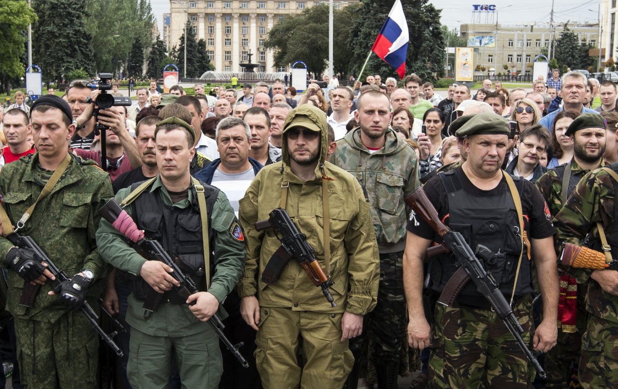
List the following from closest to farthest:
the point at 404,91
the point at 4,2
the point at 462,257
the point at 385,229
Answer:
the point at 462,257
the point at 385,229
the point at 404,91
the point at 4,2

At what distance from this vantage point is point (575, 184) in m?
5.50

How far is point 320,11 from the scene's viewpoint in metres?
74.3

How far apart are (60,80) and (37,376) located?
58074 millimetres

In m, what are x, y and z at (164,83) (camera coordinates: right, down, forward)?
(-6.29, -4.82, 31.07)

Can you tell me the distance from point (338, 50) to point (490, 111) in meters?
66.0

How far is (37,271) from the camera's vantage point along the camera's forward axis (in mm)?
3930

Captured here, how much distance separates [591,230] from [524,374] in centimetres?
93

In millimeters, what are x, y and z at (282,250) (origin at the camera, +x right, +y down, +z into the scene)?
(-156, 315, 4108)

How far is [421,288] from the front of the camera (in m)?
4.41

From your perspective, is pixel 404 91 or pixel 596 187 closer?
pixel 596 187

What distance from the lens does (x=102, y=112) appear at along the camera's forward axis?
205 inches

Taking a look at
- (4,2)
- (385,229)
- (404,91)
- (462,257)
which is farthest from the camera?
(4,2)

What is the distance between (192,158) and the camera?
4834 millimetres

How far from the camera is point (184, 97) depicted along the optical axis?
6.91 metres

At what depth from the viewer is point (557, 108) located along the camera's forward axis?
36.5 feet

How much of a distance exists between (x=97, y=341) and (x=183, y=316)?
0.63m

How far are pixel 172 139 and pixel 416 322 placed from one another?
5.74 ft

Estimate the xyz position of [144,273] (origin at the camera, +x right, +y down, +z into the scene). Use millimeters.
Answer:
(-902, 431, 3918)

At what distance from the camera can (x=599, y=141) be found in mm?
5361

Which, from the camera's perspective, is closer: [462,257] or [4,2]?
[462,257]

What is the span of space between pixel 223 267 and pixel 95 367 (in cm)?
101

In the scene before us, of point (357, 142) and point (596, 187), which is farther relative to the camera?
point (357, 142)
